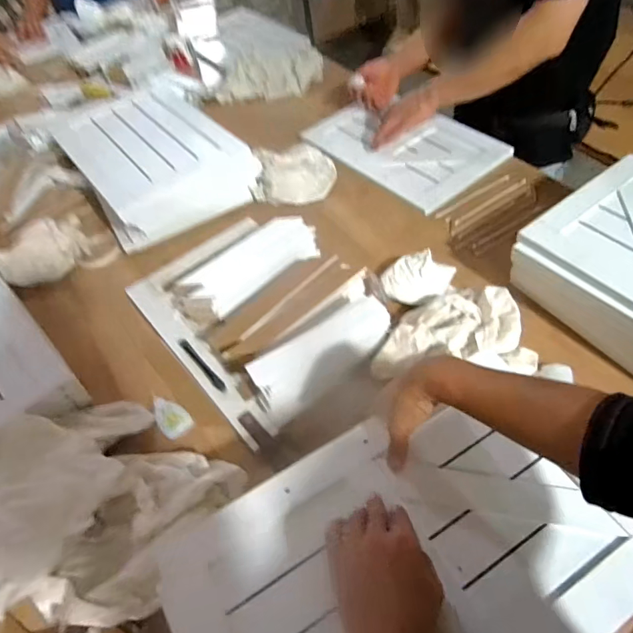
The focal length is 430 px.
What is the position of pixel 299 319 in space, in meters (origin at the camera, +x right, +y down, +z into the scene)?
(-0.021, 0.006, 0.662)

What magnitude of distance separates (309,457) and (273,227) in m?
0.465

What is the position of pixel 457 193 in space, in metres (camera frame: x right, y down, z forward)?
(0.289, -0.247, 0.861)

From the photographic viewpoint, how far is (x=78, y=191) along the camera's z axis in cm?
109.6

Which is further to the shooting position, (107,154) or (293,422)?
(107,154)

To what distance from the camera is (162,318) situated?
76.9 centimetres

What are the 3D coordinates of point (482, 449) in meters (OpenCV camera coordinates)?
(0.175, 0.140, 0.430)

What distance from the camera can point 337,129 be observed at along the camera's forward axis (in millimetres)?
1049

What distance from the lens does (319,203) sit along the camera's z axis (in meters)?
0.929

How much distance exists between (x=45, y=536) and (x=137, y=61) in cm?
134.8

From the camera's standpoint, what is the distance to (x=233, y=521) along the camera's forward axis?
43.0 centimetres

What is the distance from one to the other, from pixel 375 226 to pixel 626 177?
0.429 metres

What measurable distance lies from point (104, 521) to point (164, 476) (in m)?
0.088

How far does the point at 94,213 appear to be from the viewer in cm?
99.2

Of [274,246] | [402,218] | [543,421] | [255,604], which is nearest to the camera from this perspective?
[543,421]

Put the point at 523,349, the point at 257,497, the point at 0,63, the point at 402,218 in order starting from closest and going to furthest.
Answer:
the point at 257,497 → the point at 523,349 → the point at 402,218 → the point at 0,63

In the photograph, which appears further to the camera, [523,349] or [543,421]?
[523,349]

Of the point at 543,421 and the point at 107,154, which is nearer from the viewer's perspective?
the point at 543,421

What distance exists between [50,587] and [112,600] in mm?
92

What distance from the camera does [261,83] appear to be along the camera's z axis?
125.2 cm

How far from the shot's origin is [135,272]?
0.885 metres

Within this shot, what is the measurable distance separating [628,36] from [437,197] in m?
0.518

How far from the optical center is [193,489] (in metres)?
0.532
